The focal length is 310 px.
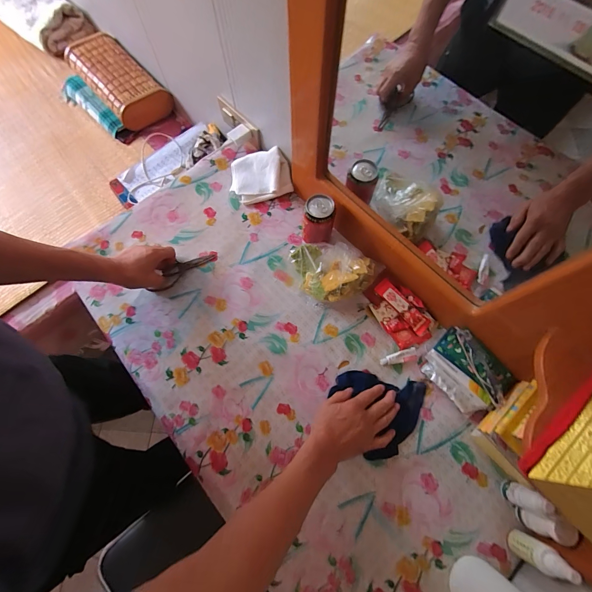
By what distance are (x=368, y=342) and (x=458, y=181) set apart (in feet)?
1.470

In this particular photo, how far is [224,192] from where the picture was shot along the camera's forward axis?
28.90 inches

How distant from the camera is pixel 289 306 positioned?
2.109 feet

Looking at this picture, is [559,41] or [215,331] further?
[215,331]

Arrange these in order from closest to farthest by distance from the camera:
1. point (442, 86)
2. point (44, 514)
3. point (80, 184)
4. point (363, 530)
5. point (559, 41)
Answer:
point (559, 41) → point (44, 514) → point (363, 530) → point (442, 86) → point (80, 184)

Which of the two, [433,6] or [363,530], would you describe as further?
[433,6]

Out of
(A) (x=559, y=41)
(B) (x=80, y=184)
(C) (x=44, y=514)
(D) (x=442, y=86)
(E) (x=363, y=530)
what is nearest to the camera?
(A) (x=559, y=41)

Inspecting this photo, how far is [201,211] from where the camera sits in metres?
0.718

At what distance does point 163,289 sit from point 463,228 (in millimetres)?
665

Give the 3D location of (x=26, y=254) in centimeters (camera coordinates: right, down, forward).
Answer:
(-39.6, -6.1, 45.1)

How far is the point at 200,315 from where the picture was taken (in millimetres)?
632

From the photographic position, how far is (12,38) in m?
1.233

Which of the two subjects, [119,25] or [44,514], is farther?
[119,25]

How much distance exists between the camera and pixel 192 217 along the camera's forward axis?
0.714 m

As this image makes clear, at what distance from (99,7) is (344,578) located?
5.543ft

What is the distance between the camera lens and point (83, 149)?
3.399 feet

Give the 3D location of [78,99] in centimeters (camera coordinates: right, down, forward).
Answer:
(-75.7, -68.3, 106.6)

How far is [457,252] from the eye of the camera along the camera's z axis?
669 millimetres

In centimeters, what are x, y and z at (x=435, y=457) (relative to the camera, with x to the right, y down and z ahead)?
(25.0, 29.0, 56.1)

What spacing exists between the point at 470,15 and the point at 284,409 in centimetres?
107.7

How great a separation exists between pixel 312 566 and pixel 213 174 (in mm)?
800

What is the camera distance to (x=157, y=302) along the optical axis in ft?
2.107

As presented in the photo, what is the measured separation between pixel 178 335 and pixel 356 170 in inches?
19.01
